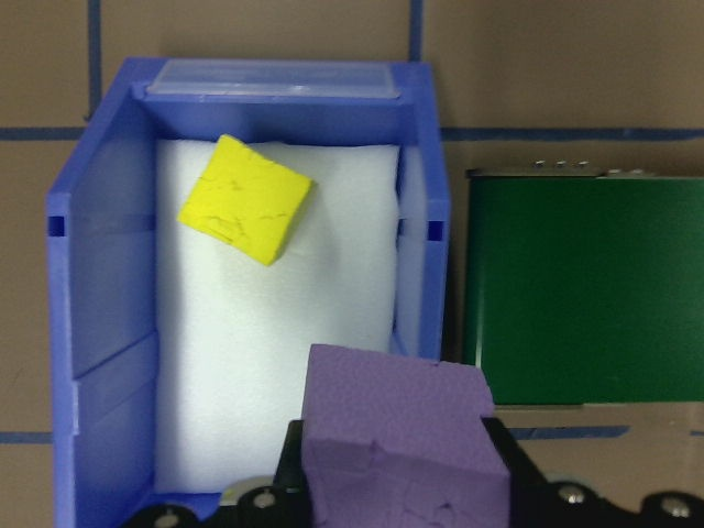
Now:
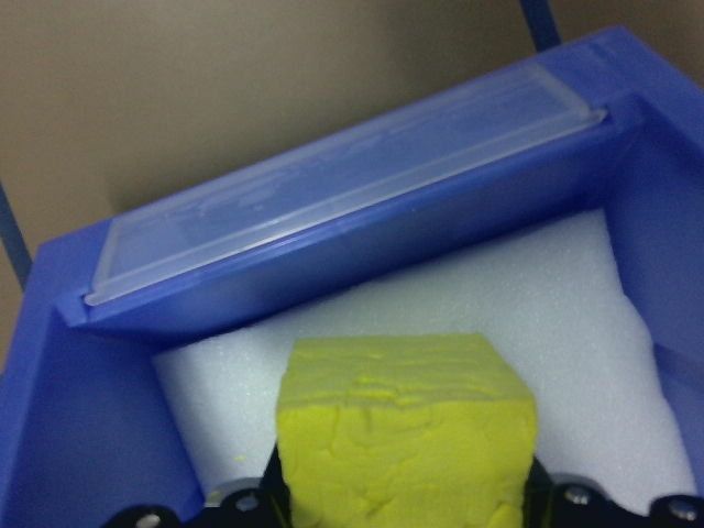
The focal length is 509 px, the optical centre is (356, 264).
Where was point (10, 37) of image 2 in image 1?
out of view
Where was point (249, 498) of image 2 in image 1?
on the gripper
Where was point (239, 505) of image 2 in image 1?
on the gripper
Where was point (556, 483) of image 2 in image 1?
on the gripper
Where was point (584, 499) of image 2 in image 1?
on the gripper
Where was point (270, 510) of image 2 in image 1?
on the gripper
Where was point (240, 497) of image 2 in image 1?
on the gripper
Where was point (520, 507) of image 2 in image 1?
on the gripper
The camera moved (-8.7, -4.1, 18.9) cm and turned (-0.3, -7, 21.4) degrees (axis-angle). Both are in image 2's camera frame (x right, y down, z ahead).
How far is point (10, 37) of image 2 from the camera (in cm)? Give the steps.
Same point in image 1: out of view, so can't triangulate
Depth ≈ 22.1 cm
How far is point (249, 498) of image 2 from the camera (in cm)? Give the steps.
Same point in image 1: it moves with the camera, so can't triangulate
Depth ≈ 11.2 cm
